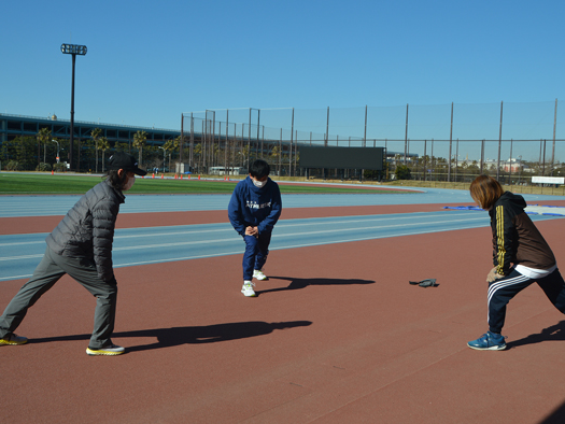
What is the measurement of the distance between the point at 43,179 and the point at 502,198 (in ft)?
153

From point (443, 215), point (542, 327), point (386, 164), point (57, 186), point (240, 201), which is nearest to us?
point (542, 327)

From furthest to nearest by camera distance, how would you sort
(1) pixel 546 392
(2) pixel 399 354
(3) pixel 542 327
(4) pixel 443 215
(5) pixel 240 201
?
(4) pixel 443 215 → (5) pixel 240 201 → (3) pixel 542 327 → (2) pixel 399 354 → (1) pixel 546 392

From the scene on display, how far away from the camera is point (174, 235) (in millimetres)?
12683

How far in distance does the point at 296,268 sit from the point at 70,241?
5.04 m

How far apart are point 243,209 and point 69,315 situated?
2.44 metres

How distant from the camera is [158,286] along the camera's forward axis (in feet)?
23.6

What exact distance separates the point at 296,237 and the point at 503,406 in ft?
30.7

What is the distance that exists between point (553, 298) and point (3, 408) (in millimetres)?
4491

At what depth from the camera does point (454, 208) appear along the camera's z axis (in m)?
25.2

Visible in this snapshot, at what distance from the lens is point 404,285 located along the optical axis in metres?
7.80

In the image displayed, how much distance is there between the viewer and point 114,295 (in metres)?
4.55

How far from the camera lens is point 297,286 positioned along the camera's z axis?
763 centimetres

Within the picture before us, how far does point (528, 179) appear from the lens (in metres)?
53.3

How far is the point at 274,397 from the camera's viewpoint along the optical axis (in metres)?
3.86

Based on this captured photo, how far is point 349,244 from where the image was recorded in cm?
1201

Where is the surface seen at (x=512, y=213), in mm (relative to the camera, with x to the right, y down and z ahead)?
(1893, 13, 4660)

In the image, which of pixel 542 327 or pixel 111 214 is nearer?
pixel 111 214

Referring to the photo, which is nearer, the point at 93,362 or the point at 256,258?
the point at 93,362

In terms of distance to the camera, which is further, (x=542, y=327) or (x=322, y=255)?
(x=322, y=255)

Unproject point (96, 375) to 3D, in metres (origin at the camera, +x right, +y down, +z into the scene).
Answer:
(-1.39, 1.22, 4.17)

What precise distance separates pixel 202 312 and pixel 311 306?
1.29 meters

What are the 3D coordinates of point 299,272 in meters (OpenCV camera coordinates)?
(0.26, 0.94, 8.65)
